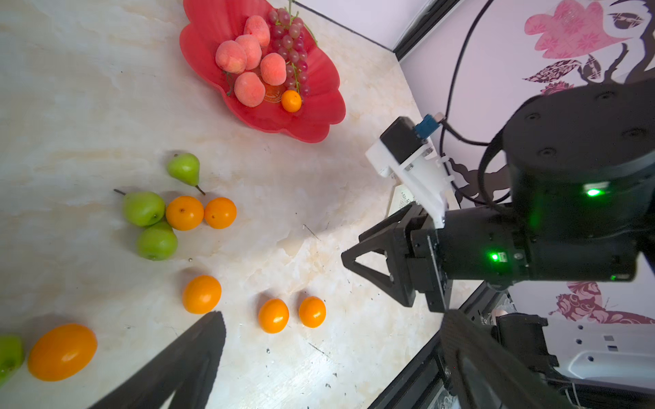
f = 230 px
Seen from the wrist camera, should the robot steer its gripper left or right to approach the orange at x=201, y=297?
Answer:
left
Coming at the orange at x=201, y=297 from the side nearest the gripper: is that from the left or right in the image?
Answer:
right
